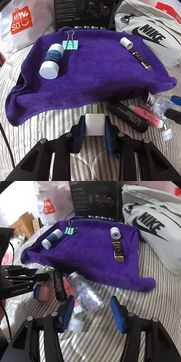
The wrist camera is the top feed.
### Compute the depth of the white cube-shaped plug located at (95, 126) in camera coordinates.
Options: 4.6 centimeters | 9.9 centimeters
9.9 centimeters

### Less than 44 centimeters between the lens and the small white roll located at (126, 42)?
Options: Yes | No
Yes

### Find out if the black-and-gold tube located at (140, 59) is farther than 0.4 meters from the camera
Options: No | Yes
No

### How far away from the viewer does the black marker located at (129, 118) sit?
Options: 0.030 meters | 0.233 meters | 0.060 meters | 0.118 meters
0.118 meters

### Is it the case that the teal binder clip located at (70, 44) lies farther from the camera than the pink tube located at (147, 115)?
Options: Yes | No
Yes

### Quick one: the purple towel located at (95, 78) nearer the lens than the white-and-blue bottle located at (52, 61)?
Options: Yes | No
No

